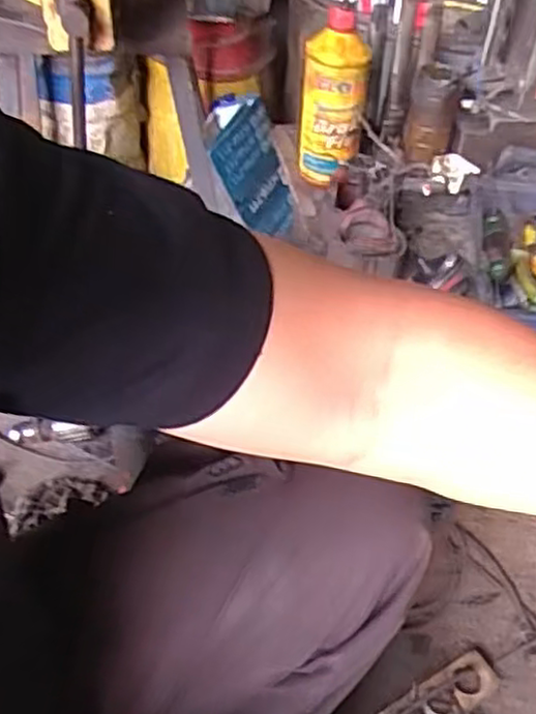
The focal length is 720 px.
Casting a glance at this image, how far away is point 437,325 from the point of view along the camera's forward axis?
312 millimetres

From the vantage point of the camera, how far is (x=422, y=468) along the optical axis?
32.7cm

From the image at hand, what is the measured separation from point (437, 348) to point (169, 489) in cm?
28.1

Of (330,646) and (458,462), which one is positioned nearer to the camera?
(458,462)

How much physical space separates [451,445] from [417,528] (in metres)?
0.209

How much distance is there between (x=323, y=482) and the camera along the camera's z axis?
509 mm

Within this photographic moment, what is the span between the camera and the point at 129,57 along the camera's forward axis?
3.093 ft

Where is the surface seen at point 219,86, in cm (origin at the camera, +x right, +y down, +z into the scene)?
(-7.7, -46.2, 134.8)

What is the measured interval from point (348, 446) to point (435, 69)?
85.8cm

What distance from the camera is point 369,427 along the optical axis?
31.8 cm

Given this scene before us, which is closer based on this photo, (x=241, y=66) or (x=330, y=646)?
(x=330, y=646)

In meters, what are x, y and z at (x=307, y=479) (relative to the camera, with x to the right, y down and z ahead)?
(0.029, 0.089, 0.513)

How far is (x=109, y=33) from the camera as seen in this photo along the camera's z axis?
842 mm

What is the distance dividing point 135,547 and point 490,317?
0.306m

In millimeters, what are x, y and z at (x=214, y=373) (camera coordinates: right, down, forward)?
(-19, 7, 271)

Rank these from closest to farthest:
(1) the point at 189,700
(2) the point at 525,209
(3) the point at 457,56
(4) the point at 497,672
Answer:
(1) the point at 189,700 → (4) the point at 497,672 → (2) the point at 525,209 → (3) the point at 457,56

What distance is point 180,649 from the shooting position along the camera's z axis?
47.9 cm

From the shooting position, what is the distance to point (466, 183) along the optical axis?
1.061 m

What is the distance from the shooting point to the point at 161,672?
0.475 m

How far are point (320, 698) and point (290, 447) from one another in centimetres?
30.6

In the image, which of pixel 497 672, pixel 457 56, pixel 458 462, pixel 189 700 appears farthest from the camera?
pixel 457 56

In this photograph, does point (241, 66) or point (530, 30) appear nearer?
point (530, 30)

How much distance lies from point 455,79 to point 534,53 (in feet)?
0.388
